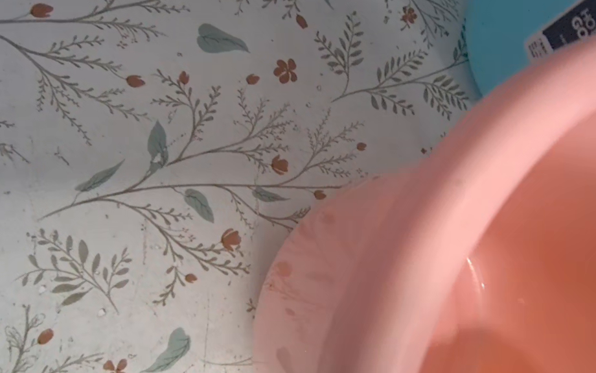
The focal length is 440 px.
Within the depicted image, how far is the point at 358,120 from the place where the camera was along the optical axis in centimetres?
29.9

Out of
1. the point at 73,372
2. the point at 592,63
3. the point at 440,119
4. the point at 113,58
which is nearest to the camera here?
the point at 592,63

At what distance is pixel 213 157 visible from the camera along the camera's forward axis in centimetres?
27.2

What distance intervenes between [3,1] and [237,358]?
231mm

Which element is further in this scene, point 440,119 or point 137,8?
point 440,119

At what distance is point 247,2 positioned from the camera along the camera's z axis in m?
0.295

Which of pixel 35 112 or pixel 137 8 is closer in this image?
pixel 35 112

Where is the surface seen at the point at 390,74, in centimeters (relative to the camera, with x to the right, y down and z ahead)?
(6.8, -7.5, 31.0)

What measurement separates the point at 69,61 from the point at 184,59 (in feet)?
0.206

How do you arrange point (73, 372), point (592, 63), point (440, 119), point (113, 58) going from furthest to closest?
1. point (440, 119)
2. point (113, 58)
3. point (73, 372)
4. point (592, 63)

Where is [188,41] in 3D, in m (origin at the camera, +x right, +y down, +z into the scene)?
(-0.067, -0.085, 0.282)

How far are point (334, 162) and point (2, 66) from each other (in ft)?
0.641

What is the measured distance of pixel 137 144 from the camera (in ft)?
0.868

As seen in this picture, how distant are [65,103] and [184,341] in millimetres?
143

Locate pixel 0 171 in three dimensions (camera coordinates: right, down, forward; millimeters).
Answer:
(-157, -7, 247)

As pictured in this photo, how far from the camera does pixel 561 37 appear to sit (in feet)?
0.758

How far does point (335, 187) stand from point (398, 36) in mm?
119

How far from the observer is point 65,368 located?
0.237 meters

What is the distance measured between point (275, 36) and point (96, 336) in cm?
19.9

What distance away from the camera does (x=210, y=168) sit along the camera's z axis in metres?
0.271

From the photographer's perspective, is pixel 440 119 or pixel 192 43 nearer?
pixel 192 43

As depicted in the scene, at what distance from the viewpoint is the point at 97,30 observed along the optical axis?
27.1cm

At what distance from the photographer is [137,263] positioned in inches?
9.94
